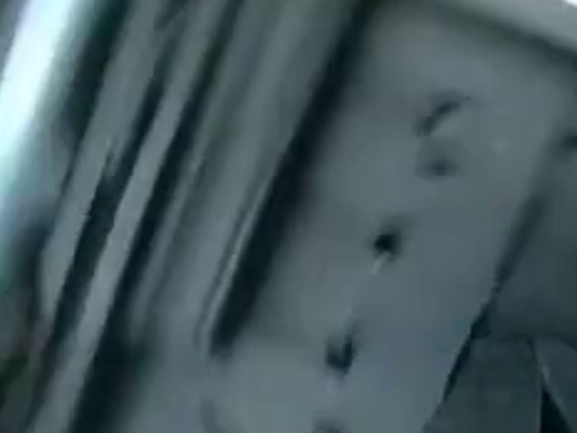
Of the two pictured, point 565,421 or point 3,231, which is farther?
point 3,231

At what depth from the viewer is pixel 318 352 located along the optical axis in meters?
0.106

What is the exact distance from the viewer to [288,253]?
0.108 m

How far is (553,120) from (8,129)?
7.0 centimetres

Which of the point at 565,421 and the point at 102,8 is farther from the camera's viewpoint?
the point at 102,8

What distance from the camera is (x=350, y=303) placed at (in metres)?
0.104

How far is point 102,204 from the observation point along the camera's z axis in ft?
0.379

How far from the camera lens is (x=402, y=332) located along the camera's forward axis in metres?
0.101

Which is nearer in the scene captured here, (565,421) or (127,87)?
(565,421)

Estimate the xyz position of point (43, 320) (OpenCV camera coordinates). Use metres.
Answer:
(-0.033, 0.015, 0.121)

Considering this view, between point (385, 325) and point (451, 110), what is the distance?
0.093ft

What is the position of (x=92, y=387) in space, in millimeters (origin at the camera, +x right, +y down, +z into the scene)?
(-26, 24, 118)

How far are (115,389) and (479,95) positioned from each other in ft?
0.211

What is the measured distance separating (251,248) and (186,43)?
0.028m

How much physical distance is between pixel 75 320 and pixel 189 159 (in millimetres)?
28

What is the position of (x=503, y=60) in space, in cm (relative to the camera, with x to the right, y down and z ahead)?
(2.6, -1.9, 9.5)

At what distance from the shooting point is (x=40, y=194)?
117mm

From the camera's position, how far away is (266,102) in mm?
107

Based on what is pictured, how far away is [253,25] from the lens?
0.107 meters

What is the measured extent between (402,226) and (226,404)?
35mm

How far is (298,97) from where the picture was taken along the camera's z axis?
105mm
